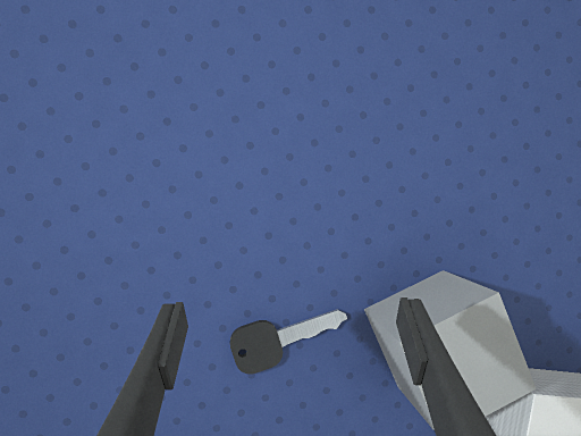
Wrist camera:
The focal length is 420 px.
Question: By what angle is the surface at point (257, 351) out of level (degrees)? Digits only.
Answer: 0

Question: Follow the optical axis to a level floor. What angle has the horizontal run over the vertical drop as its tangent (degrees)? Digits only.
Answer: 9

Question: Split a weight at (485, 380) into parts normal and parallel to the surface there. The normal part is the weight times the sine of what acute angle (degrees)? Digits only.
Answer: 90

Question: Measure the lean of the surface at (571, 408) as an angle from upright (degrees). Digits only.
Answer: 90

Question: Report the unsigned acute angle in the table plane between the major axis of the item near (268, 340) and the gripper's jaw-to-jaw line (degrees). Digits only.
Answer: 16

